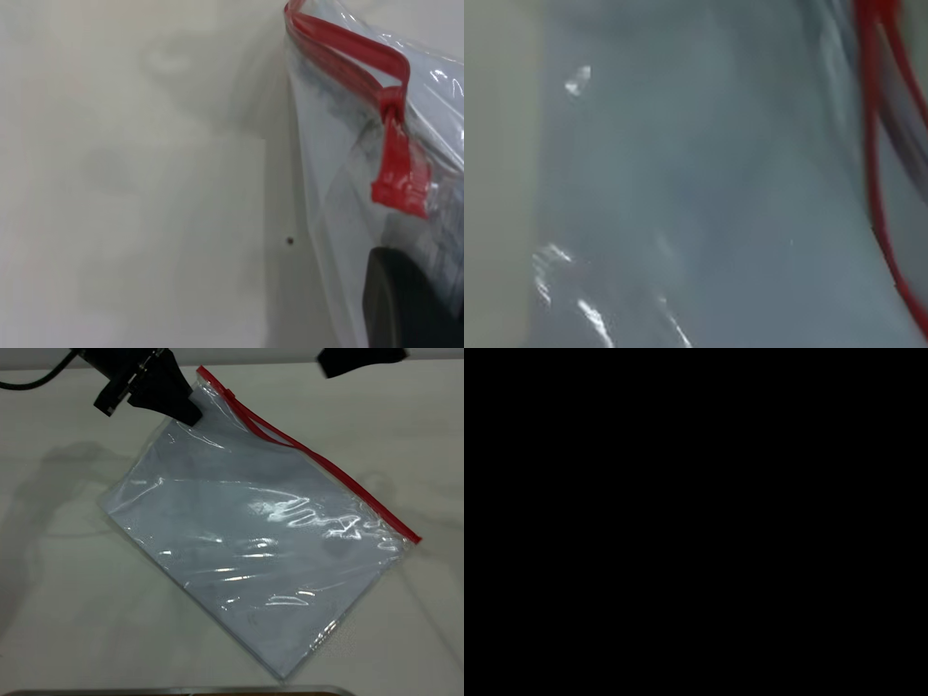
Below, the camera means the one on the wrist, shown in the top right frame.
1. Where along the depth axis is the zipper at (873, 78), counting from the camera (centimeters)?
It's about 38.7cm away.
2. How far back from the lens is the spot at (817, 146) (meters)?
About 0.384m.
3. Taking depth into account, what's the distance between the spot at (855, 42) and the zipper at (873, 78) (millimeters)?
Close to 17mm.
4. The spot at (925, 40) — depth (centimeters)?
38.6cm from the camera.
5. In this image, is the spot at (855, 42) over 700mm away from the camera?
No
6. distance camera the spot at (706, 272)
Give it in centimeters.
Depth: 38.0cm.
